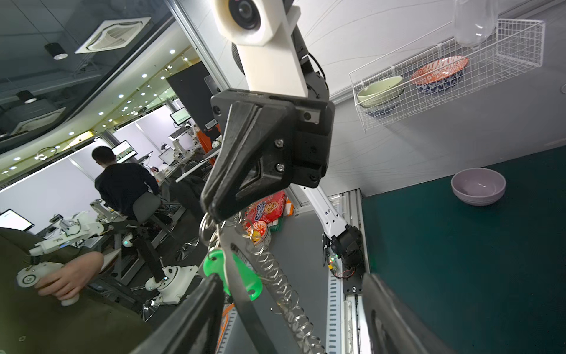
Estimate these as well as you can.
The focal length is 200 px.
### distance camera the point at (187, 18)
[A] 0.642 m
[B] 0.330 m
A

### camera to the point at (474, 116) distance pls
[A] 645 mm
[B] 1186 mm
A

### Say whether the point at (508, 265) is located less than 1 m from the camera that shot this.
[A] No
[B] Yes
B

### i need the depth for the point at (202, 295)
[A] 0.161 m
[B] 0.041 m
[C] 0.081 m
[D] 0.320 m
C

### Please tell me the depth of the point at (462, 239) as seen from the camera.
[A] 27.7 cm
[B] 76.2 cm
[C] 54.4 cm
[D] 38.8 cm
C

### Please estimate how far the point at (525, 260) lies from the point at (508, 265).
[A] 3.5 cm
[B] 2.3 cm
A

